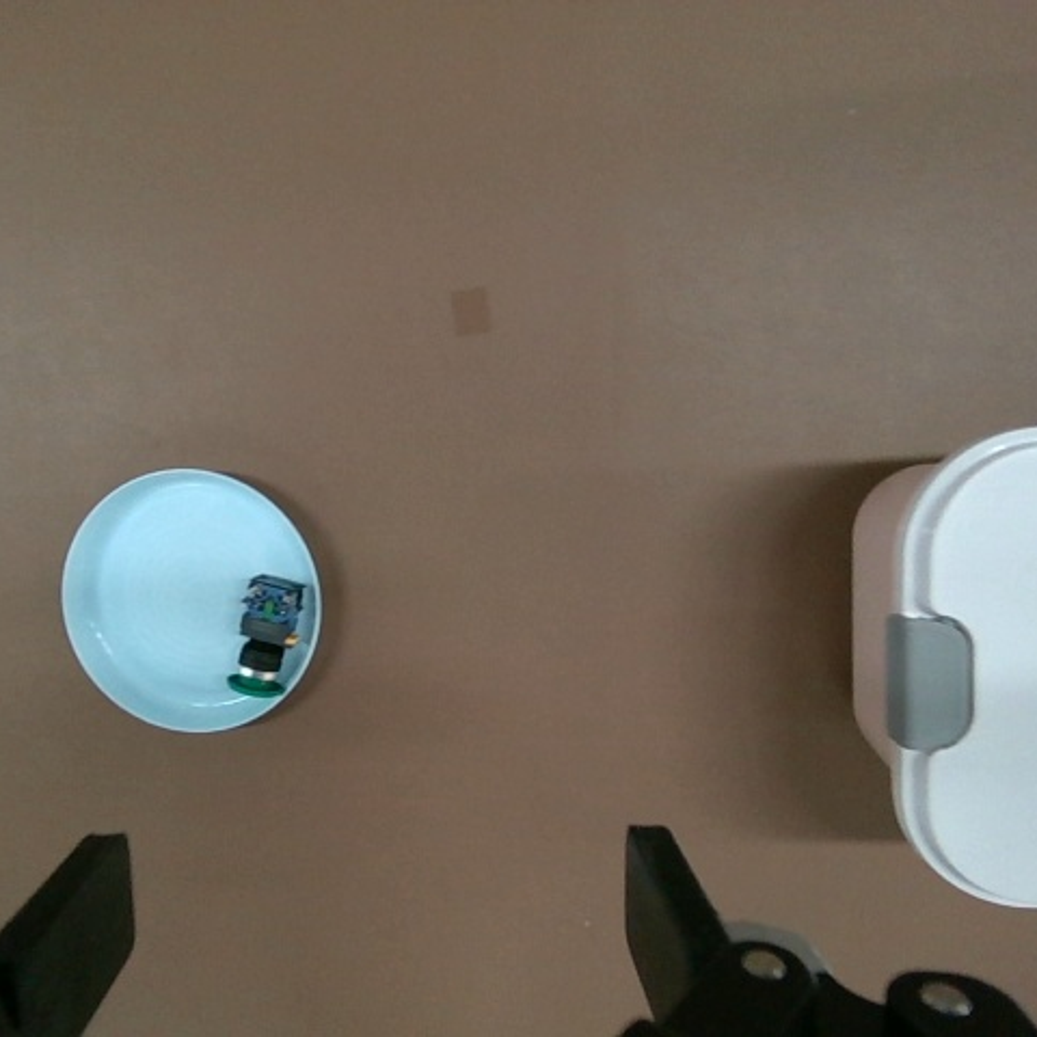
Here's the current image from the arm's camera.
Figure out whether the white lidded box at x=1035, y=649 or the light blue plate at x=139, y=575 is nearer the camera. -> The white lidded box is closest.
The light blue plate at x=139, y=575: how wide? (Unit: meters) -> About 0.184 m.
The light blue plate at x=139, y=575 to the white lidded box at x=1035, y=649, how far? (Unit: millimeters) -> Just about 532 mm.
